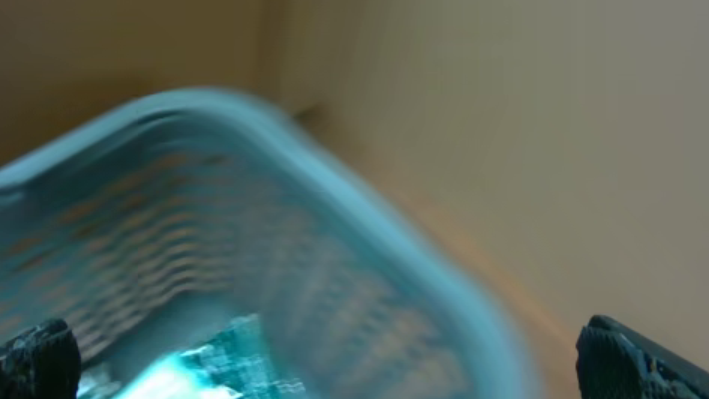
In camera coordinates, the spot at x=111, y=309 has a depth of 0.409 m.
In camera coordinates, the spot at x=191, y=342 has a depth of 0.470 m.
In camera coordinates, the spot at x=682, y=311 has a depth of 0.508 m.
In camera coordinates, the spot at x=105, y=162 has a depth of 0.300 m.
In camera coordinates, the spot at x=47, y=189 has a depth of 0.278 m.
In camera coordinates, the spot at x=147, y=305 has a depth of 0.451 m.
